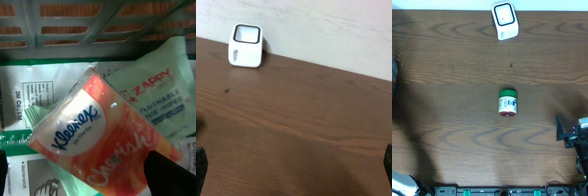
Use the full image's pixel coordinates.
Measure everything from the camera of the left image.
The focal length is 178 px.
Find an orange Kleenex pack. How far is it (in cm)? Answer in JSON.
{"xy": [101, 136], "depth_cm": 9.2}
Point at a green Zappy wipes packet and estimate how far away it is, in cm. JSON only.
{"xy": [158, 93], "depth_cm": 12.9}
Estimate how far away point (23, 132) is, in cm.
13.3
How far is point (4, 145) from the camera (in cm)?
13.2
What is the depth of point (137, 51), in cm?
14.0
